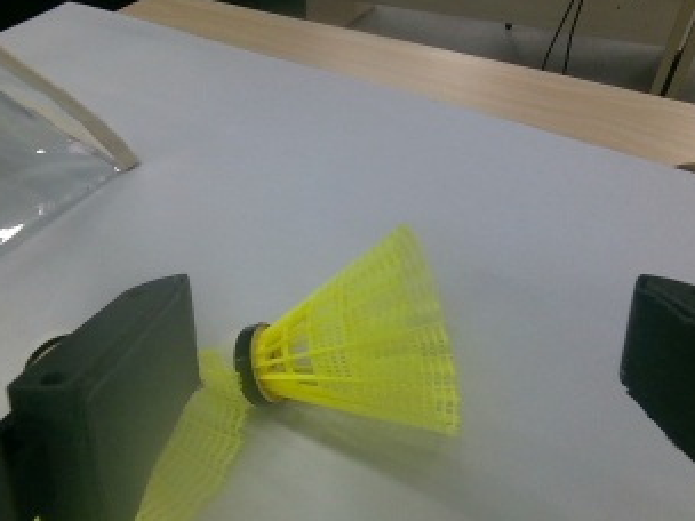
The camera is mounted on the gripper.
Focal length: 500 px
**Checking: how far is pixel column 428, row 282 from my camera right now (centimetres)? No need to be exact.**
roughly 20 cm

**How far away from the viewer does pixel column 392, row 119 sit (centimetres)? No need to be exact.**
roughly 29 cm

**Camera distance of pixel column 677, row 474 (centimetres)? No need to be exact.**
roughly 14 cm

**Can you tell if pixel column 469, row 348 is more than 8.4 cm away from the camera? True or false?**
true

